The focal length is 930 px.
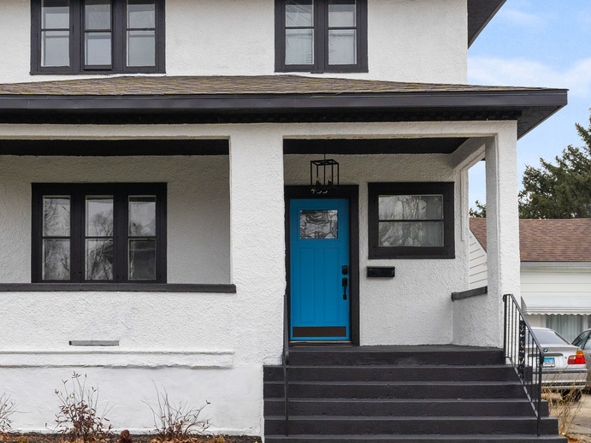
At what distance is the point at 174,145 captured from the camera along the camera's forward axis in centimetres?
1312

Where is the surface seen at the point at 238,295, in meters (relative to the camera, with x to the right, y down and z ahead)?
(-0.70, 0.89, 11.23)

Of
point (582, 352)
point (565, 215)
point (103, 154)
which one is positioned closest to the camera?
point (103, 154)

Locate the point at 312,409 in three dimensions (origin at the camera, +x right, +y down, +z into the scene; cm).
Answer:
(19, 215, 1071)

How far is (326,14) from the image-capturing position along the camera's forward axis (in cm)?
1347

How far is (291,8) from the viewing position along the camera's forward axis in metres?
13.5

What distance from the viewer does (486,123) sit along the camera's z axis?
11.8 metres

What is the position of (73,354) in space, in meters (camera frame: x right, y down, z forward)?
(-2.68, 1.60, 11.03)

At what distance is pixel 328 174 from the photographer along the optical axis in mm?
13719

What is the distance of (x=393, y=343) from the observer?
13.6 meters

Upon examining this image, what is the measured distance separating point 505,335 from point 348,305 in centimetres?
267

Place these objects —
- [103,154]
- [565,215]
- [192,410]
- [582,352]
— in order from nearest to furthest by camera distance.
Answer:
[192,410]
[103,154]
[582,352]
[565,215]

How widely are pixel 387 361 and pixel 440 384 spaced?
830 millimetres

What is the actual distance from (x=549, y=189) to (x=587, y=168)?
2.24 metres

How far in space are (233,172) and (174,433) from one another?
127 inches

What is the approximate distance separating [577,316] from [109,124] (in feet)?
52.3

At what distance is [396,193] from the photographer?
13784mm

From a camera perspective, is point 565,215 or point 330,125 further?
point 565,215

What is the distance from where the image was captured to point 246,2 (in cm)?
1335

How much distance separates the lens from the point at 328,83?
12428mm

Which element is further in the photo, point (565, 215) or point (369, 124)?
point (565, 215)

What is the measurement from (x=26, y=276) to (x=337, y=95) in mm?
5371
